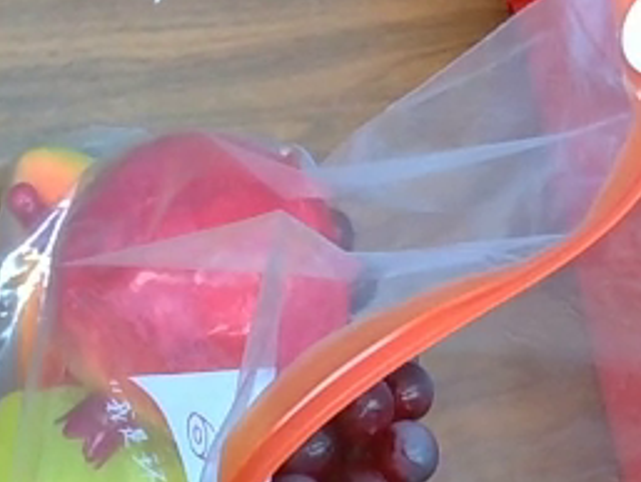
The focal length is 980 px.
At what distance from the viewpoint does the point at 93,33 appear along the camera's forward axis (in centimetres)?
36.5

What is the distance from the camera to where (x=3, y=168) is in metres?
0.338

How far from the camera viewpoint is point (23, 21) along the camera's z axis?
0.352 meters

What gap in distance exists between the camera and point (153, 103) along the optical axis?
14.60 inches

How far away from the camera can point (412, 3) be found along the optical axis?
0.441 metres

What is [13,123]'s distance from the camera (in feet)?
1.124

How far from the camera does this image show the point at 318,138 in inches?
15.84

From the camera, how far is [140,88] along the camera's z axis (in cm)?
37.0

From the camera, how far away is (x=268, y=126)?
1.290 feet
